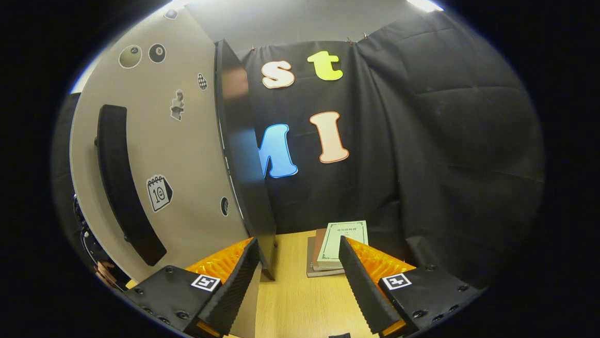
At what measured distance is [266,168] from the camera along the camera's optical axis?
0.817 metres

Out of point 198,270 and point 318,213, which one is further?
point 318,213

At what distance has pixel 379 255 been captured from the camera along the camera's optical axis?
0.099 metres

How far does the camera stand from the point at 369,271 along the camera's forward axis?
0.266 feet

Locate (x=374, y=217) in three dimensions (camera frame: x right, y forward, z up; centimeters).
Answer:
(42.2, 83.5, -30.8)

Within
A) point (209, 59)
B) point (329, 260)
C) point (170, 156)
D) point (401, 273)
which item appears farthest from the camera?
point (329, 260)

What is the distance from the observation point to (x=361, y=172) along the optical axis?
0.840 meters

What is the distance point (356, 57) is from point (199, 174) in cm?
108.8

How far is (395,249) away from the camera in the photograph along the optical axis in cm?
63.4

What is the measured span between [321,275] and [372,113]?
2.864 ft

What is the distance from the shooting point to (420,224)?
0.646 meters

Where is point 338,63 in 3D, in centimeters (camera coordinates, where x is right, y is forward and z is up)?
(24.0, 80.7, 73.3)

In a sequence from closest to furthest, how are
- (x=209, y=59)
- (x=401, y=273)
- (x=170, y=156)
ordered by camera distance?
(x=401, y=273), (x=170, y=156), (x=209, y=59)

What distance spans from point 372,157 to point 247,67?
3.104 feet

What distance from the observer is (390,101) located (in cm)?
69.3

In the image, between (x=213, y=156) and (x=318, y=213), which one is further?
(x=318, y=213)

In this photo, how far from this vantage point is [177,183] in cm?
17.9

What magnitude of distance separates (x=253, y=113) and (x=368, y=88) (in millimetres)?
651

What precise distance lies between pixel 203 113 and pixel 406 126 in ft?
2.679

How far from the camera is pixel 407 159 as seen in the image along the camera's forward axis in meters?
0.688

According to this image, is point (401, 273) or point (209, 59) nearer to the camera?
point (401, 273)

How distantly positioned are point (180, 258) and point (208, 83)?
38.4 centimetres

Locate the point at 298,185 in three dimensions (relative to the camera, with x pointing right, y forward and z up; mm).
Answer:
(-5, 849, -95)
